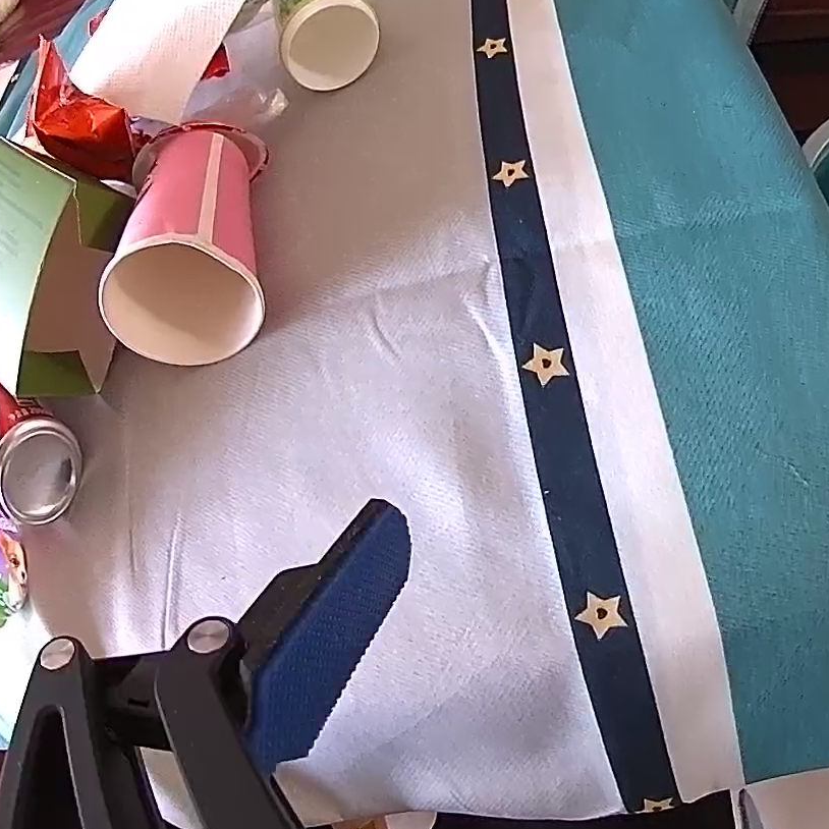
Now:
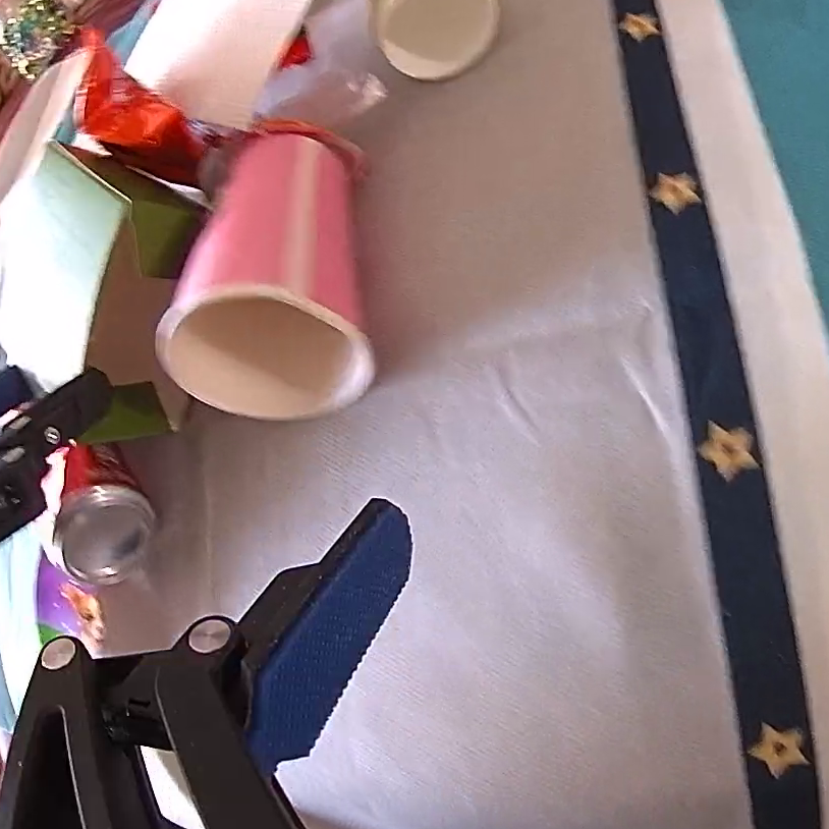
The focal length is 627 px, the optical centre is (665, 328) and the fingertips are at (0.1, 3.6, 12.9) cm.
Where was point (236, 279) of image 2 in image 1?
[162, 232]
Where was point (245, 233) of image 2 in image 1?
[170, 201]
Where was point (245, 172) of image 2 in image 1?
[170, 158]
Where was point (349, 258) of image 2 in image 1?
[250, 228]
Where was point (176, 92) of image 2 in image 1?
[115, 97]
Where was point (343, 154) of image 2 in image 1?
[250, 147]
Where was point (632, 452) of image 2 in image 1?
[472, 370]
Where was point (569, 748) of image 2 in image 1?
[427, 624]
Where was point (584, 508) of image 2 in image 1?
[435, 417]
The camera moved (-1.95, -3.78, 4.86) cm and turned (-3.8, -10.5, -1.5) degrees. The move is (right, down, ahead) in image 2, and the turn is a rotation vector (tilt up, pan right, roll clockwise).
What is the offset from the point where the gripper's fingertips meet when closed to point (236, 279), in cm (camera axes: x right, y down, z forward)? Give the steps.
Same point in image 1: (162, 232)
Lens distortion: too large to triangulate
Depth ~ 14.9 cm
Right of the camera ~ -12.3 cm
Down from the camera ~ -1.4 cm
From the fingertips = (right, down, depth) - fingertips = (-12.3, -1.4, 14.9) - (0.1, 3.6, 12.9) = (-12.4, -5.0, 2.0) cm
Would closing now pinch that exact spot? no
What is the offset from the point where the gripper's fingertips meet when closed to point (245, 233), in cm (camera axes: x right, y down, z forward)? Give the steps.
Same point in image 1: (170, 201)
Lens distortion: too large to triangulate
Depth ~ 16.1 cm
Right of the camera ~ -13.0 cm
Down from the camera ~ -3.0 cm
From the fingertips = (right, down, depth) - fingertips = (-13.0, -3.0, 16.1) - (0.1, 3.6, 12.9) = (-13.1, -6.6, 3.2) cm
Would closing now pinch that exact spot? no
